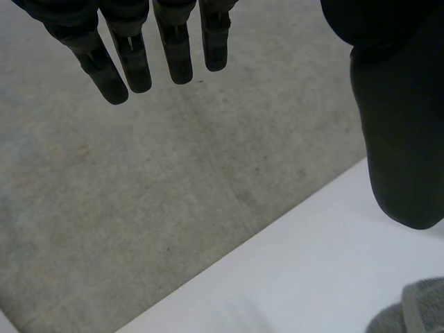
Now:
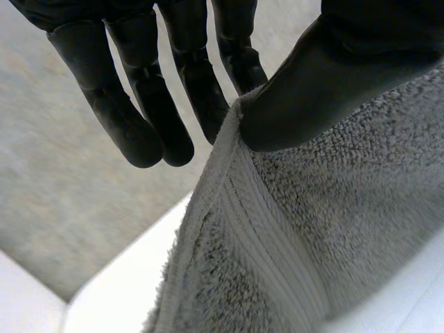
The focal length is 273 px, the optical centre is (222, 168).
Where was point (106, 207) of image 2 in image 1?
[110, 284]
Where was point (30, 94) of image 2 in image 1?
[61, 178]
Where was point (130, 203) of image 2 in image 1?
[133, 283]
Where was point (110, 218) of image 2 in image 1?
[112, 295]
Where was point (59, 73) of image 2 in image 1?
[89, 161]
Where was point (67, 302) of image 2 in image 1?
out of view
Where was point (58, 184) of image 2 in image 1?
[70, 259]
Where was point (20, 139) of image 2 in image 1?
[45, 216]
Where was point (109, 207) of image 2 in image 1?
[112, 284]
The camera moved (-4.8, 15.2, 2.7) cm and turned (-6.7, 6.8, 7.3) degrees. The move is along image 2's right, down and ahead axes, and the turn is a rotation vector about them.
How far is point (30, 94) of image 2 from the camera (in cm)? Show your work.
Same point in image 1: (61, 178)
Lens distortion: small
Without the rotation = (61, 178) rotated by (6.7, -6.8, -7.3) degrees = (15, 170)
Disparity in y = 170 - 94 = 76 px
Pixels from centre = 170 - 168 = 2 px
Depth = (focal length · move down - pixels from centre · move ahead) / disparity = (273 · 15.2 - 2 · 2.7) / 76 = (4149.6 - 5.4) / 76 = 4144.2 / 76 = 54.5 cm
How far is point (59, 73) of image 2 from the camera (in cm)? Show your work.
Same point in image 1: (89, 161)
Lens distortion: small
Without the rotation = (89, 161) rotated by (6.7, -6.8, -7.3) degrees = (43, 148)
Disparity in y = 148 - 73 = 75 px
Pixels from centre = 148 - 168 = -20 px
Depth = (focal length · move down - pixels from centre · move ahead) / disparity = (273 · 15.2 - (-20) · 2.7) / 75 = (4149.6 - (-54)) / 75 = 4203.6 / 75 = 56.0 cm
